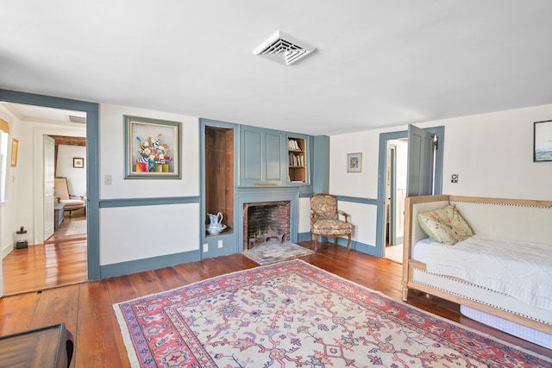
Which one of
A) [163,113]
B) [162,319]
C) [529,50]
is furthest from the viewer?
[163,113]

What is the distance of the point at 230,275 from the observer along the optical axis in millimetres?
3369

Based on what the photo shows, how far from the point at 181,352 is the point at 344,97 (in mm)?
2765

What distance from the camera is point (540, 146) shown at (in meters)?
2.87

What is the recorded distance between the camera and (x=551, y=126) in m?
2.79

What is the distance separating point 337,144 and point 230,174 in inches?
88.5

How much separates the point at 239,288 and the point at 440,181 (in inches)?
122

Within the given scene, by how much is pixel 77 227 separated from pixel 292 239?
5.12 metres

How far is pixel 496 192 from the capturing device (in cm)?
320

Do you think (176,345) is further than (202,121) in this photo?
No

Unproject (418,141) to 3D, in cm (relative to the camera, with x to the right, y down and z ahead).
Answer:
(181, -54, 327)

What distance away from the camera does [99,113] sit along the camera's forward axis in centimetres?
314

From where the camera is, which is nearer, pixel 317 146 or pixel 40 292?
pixel 40 292

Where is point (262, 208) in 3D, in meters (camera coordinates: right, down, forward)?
(-0.27, 0.49, 5.18)

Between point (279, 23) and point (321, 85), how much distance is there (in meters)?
1.07

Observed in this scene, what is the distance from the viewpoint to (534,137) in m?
2.91

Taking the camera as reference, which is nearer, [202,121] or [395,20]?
[395,20]

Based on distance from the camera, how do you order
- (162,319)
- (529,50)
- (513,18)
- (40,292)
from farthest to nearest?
(40,292) > (162,319) > (529,50) > (513,18)

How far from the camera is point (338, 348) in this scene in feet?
6.52

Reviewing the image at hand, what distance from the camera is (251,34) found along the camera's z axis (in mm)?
1556

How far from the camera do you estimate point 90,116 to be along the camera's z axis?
307cm

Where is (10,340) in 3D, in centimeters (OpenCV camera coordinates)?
(-109, 64, 106)

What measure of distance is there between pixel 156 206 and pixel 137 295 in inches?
47.4
